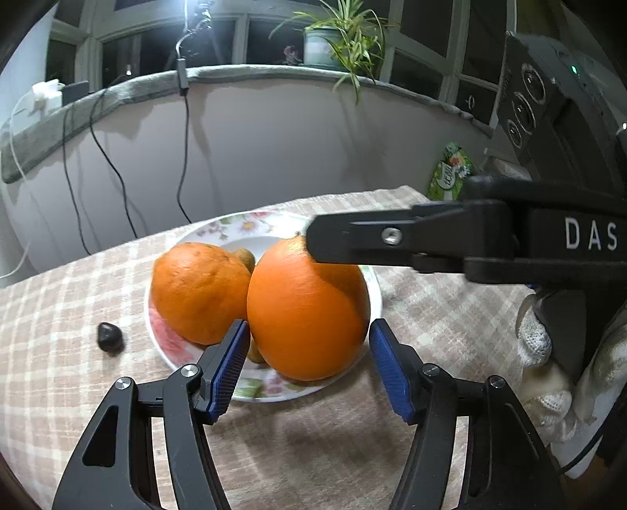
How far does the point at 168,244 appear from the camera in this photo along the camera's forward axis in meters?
0.240

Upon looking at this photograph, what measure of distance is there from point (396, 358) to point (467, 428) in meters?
0.131

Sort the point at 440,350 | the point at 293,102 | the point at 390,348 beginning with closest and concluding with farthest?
the point at 390,348, the point at 440,350, the point at 293,102

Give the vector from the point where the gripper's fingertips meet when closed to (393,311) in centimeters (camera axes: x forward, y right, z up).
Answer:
(7.4, 7.6, -1.1)

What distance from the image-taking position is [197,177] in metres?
0.400

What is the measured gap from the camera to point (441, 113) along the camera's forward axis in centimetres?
54.7

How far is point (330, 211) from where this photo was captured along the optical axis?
0.318 meters

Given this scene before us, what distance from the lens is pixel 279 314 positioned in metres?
0.101

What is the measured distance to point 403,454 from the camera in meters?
0.110

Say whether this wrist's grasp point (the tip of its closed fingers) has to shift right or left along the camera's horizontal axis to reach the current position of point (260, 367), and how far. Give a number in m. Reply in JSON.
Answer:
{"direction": "left", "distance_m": 0.031}

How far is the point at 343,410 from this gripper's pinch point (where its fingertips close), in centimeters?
6.8

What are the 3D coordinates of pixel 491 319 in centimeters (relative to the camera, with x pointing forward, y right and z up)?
(19.8, 19.4, -6.2)

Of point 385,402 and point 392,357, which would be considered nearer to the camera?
point 392,357

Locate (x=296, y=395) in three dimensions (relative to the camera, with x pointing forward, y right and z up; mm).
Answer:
(115, -7, -72)

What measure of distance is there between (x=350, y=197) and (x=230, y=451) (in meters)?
0.344

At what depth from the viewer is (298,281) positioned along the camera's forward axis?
0.101 meters

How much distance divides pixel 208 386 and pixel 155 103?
0.419 m

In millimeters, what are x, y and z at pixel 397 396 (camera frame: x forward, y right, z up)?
(70, 31, -47)

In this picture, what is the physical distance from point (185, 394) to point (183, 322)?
66 millimetres

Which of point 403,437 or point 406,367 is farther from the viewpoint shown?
point 403,437

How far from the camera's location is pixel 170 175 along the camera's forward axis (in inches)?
14.52

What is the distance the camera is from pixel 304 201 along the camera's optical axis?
33.2 centimetres

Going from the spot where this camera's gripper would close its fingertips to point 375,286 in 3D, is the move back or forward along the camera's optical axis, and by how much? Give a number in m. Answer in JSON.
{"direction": "forward", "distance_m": 0.051}

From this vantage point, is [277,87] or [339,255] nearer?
[339,255]

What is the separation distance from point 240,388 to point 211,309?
0.047 metres

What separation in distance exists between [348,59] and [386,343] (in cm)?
40.9

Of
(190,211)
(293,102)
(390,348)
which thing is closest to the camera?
(390,348)
